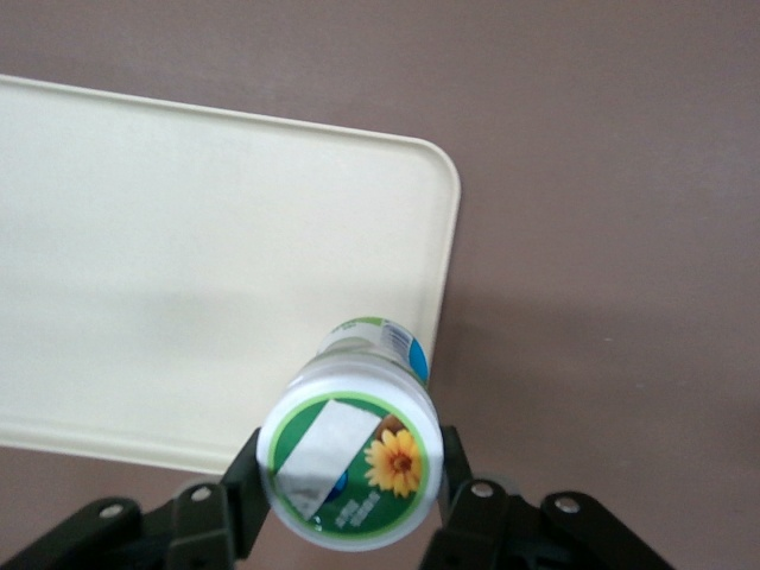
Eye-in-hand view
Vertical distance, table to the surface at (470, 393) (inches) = 0.0
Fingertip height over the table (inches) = 7.4
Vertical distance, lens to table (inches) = 13.0
